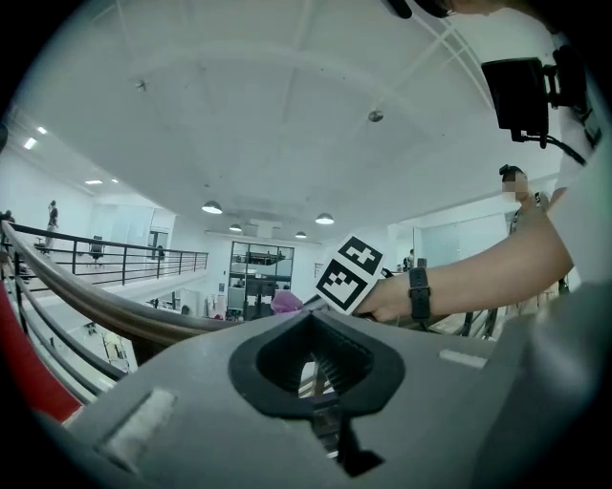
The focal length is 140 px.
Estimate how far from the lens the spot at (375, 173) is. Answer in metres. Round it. 3.4m
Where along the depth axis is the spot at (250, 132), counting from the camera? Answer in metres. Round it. 2.5m
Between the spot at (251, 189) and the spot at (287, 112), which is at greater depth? the spot at (251, 189)
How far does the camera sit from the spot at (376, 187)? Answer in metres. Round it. 3.5m
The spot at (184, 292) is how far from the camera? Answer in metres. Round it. 5.7m
